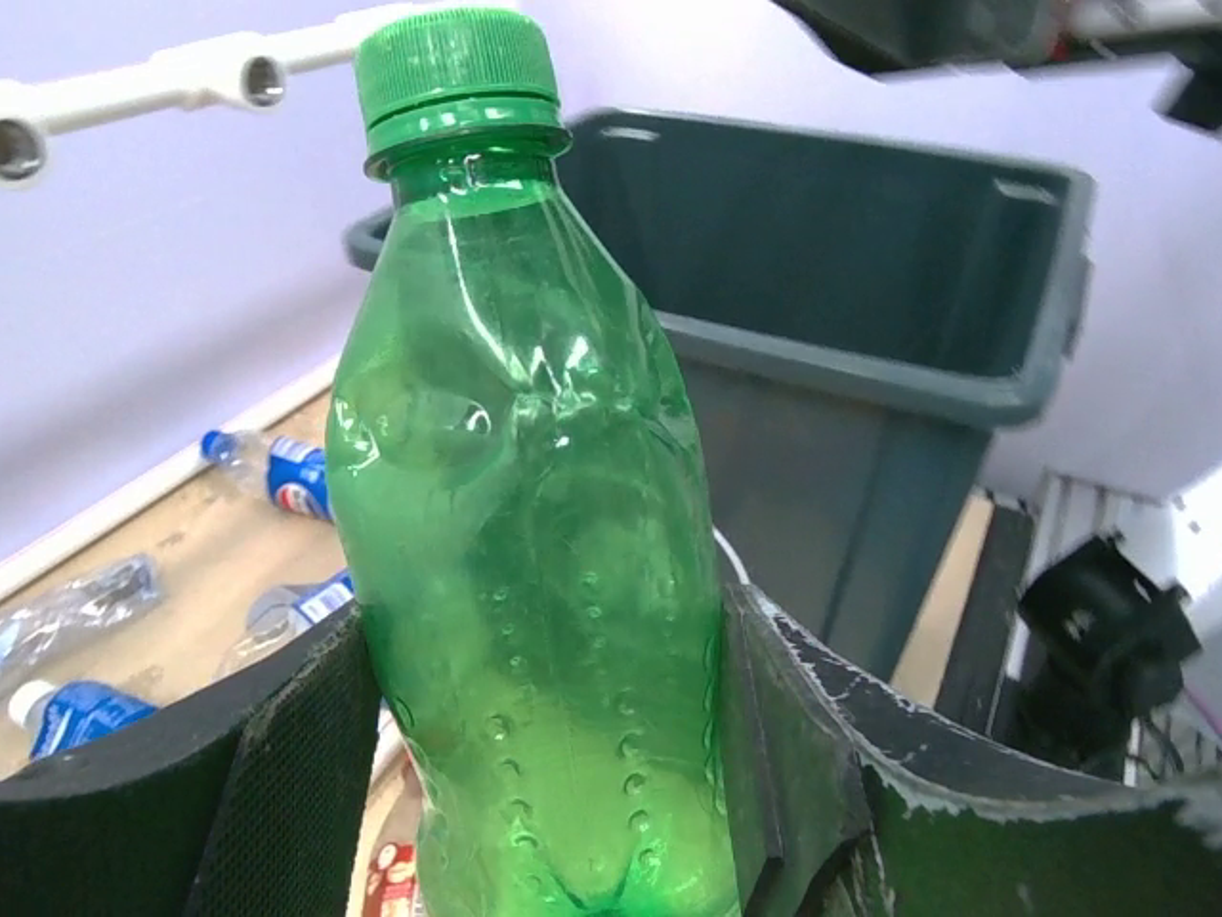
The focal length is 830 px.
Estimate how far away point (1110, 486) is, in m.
0.768
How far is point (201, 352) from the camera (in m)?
0.795
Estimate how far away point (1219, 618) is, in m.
0.457
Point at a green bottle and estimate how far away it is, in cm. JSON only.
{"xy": [529, 574], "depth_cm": 11.9}
